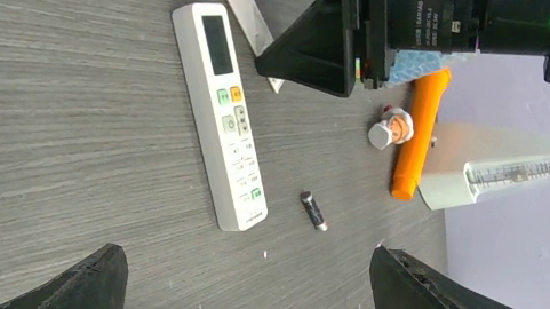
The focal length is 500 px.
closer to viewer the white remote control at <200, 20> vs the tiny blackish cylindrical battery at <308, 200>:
white remote control
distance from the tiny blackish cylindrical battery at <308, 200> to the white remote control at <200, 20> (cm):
19
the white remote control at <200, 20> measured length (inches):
6
